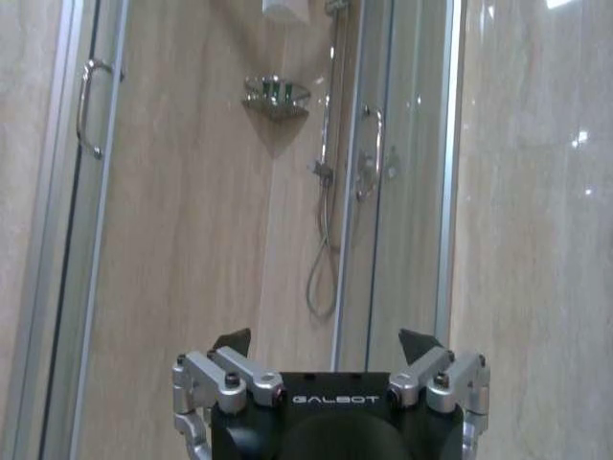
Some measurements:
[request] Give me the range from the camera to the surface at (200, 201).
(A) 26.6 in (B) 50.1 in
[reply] (B)
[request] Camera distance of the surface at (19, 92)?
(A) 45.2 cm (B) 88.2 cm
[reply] (B)
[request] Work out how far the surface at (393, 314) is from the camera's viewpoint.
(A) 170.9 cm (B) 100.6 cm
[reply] (B)
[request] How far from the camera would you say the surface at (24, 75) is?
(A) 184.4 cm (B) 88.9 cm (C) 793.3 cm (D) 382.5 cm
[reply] (B)
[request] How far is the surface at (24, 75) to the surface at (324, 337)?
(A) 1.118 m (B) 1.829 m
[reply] (A)
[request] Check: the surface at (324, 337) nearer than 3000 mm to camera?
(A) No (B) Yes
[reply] (B)
